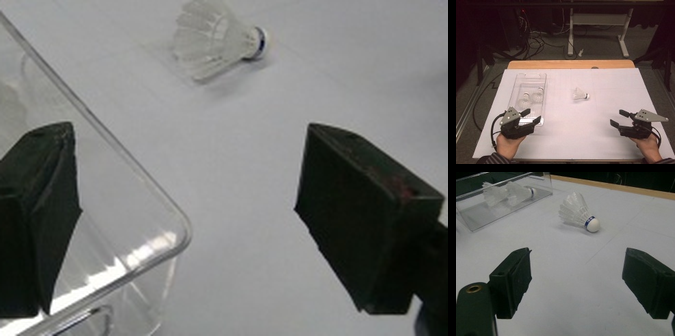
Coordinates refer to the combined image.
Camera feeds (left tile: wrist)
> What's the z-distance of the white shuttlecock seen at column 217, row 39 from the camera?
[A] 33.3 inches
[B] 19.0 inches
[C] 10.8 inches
B
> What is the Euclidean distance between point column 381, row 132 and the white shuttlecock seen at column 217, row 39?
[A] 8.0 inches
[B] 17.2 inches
A
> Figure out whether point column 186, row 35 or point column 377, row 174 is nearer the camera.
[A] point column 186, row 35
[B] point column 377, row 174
B
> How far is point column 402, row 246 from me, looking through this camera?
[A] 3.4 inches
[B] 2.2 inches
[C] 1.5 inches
A
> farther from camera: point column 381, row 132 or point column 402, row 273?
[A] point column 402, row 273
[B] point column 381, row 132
B
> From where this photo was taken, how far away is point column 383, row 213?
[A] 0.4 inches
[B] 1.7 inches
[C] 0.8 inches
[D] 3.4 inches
D
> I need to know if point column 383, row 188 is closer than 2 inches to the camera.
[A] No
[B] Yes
A
